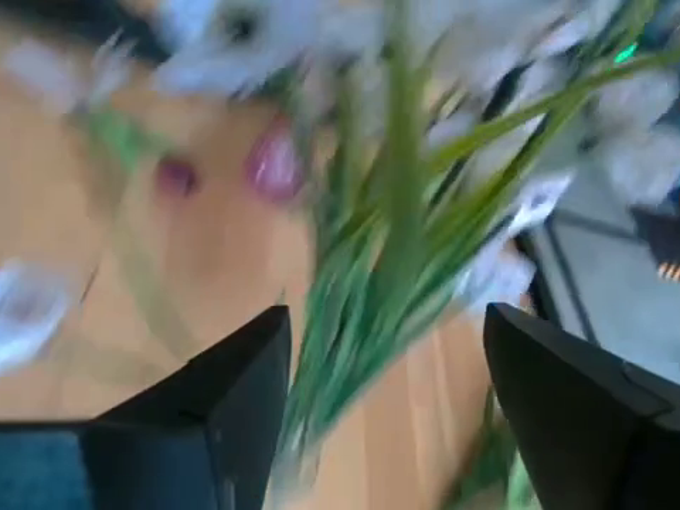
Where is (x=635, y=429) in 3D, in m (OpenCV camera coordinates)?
(0.038, 0.022, 0.059)

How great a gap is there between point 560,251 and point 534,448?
2.281m

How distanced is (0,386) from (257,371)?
0.327 metres

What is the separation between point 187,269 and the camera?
0.415m

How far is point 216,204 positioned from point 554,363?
43.0cm

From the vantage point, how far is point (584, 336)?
1.876 m

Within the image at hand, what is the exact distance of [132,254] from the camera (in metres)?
0.402

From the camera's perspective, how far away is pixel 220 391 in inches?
2.57

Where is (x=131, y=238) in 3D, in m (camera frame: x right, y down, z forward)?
(-0.188, -0.015, 0.410)

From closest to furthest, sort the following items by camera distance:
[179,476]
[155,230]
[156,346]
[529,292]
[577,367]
[179,476] → [577,367] → [156,346] → [155,230] → [529,292]

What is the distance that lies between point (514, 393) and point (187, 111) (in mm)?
521

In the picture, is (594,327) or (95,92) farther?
(594,327)

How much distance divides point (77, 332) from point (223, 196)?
0.194 metres

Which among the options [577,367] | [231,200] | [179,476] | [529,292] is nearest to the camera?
[179,476]

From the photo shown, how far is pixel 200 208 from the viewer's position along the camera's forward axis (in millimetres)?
457

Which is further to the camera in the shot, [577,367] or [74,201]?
[74,201]

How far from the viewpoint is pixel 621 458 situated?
0.061 metres

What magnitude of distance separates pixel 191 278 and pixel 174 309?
35 mm

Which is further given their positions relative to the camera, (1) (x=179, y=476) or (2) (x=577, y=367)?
(2) (x=577, y=367)

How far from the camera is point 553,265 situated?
2056 millimetres

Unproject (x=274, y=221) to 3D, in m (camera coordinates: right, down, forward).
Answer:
(-0.070, -0.035, 0.484)

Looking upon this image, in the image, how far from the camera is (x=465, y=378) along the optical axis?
0.466 m

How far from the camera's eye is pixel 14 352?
324mm
